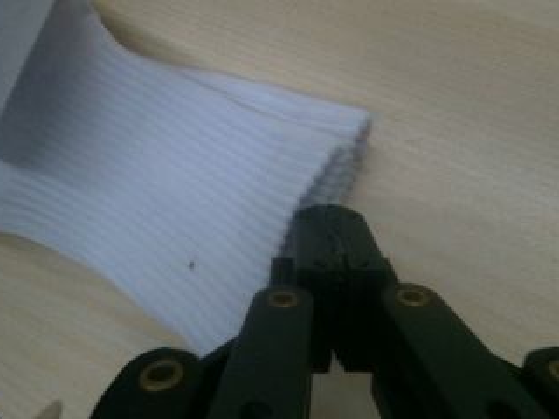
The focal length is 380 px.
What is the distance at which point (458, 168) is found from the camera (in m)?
0.119

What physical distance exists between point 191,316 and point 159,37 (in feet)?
0.347

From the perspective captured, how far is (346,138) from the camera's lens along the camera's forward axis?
4.20 inches

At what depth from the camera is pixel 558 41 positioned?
0.117m

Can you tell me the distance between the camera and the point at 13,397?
0.466 ft

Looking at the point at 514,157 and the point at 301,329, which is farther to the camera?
the point at 514,157

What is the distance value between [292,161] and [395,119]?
4.8 centimetres

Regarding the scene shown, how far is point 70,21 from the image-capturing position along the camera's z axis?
4.79 inches

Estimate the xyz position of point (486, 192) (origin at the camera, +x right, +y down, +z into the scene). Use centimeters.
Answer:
(6.5, -0.5, 11.7)

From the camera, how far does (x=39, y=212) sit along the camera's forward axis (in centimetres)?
12.3

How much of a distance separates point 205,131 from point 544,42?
11.0 cm

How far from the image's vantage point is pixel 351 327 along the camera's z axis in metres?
0.074

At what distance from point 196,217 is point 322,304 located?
4.8 centimetres

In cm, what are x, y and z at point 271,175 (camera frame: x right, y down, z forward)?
(-0.2, -0.9, 9.9)

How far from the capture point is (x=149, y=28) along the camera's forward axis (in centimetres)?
14.6

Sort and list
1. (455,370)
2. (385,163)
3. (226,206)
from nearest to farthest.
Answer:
(455,370) < (226,206) < (385,163)

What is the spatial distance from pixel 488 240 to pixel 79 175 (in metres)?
0.129

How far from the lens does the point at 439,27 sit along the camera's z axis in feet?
0.409

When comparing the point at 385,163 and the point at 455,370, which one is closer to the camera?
the point at 455,370

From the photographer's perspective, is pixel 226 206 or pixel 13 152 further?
pixel 13 152

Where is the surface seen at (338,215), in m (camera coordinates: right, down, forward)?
(0.014, 0.001, 0.092)

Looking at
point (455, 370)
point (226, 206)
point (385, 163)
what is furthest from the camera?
point (385, 163)

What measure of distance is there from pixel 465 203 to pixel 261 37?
0.298 feet
